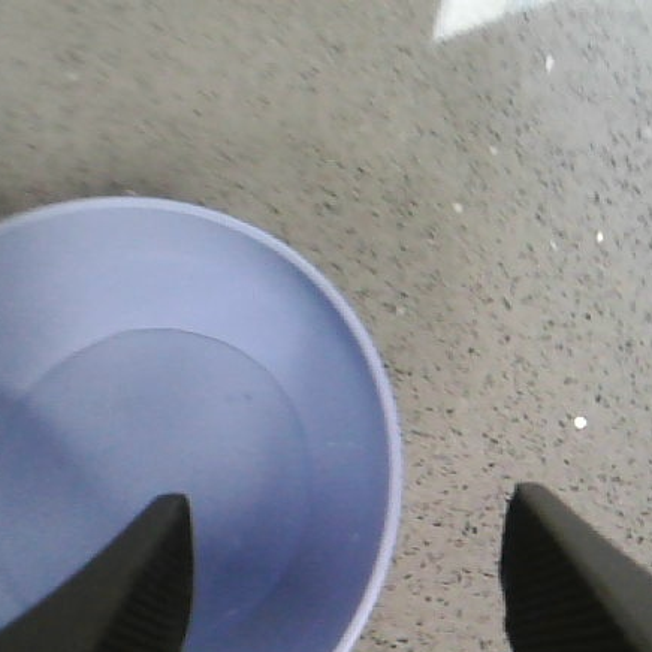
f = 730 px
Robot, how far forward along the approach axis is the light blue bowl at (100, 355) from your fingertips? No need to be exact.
About 0.14 meters
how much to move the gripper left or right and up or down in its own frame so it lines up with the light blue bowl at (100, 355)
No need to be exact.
0.09 meters left, then 0.02 meters down
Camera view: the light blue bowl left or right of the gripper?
Left
